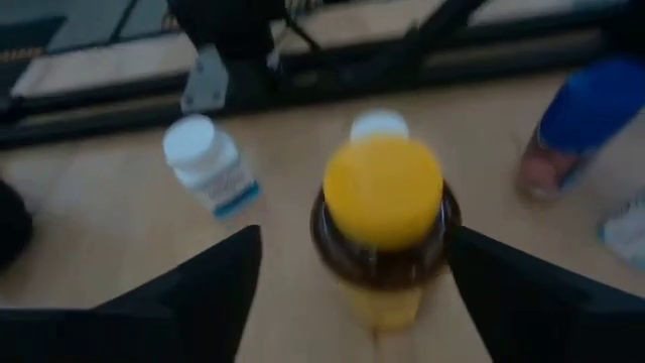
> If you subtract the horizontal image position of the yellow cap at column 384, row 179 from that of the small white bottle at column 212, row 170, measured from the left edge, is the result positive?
no
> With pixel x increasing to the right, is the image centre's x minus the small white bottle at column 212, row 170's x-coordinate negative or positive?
positive
